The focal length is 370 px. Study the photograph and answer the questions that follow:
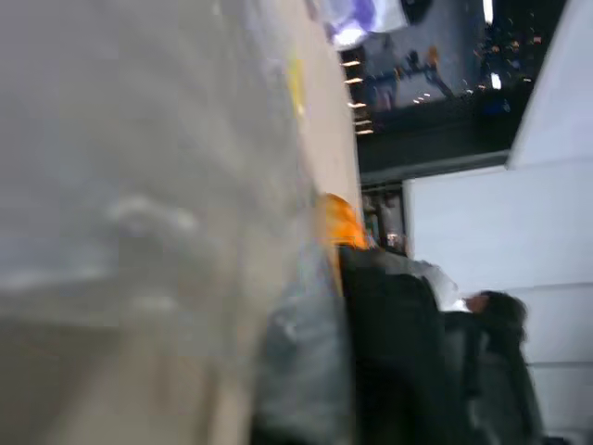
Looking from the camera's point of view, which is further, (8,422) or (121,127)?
(121,127)

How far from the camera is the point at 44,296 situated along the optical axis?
11.1 cm

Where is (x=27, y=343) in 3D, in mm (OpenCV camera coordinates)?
(-79, 35, 104)

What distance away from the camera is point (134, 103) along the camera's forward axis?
0.153 m

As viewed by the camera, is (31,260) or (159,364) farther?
(159,364)

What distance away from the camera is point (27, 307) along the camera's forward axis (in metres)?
0.107

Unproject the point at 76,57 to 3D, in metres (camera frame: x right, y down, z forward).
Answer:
(-0.086, -0.065, 0.139)

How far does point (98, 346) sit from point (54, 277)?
28mm

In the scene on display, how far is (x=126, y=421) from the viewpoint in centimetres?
12.4

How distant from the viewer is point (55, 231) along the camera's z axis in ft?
0.388

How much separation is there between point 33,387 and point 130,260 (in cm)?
4.9

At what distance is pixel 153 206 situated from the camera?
4.92 inches

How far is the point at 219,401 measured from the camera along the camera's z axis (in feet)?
0.440

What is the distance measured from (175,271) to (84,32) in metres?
0.105

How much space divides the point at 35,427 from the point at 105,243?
5.9 cm

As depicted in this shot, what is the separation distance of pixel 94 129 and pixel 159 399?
106mm

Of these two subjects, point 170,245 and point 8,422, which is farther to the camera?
point 170,245

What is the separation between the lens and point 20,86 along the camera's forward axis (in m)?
0.119

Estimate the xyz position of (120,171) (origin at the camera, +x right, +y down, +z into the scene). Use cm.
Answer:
(-6.8, -2.1, 14.0)

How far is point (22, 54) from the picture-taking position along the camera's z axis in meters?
0.121

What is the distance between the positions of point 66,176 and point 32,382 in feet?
0.219
